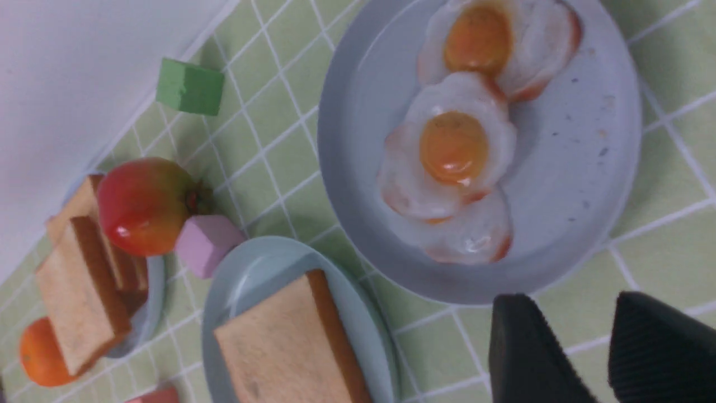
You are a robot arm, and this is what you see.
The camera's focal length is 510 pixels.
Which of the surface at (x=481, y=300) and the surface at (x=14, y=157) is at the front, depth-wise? The surface at (x=481, y=300)
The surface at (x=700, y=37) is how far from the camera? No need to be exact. Roughly 0.22m
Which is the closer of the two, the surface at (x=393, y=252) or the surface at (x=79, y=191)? The surface at (x=393, y=252)
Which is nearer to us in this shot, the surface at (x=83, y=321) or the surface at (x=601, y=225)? The surface at (x=601, y=225)
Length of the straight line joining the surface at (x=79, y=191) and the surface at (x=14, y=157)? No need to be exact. Roughly 0.07m
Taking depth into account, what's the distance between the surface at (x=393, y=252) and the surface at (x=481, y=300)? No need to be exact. Roughly 0.07m
